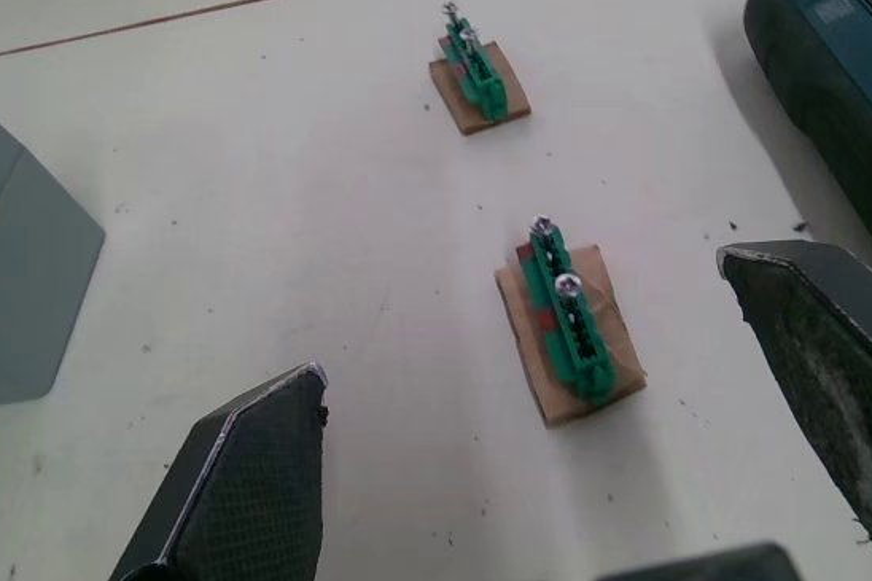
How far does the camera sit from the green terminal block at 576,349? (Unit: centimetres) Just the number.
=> 15
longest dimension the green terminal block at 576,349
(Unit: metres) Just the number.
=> 0.05
